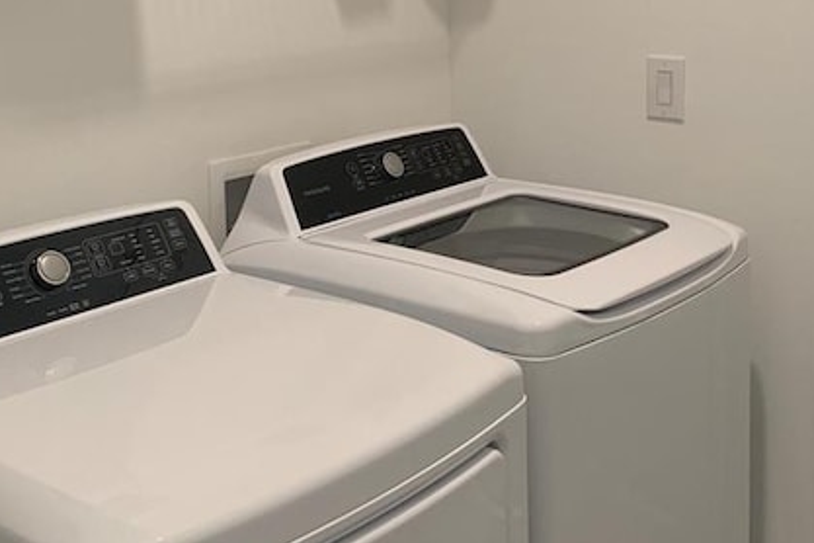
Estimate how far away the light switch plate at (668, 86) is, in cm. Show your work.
Opposite edges: (665, 56), (665, 124)
True size ≈ 13.0 cm
Apparent size = 124 - 56 = 68 px
Focal length ≈ 1280 px
Distance from the camera = focal length · true size / apparent size = 1280 · 13.0 / 68 = 244.7 cm
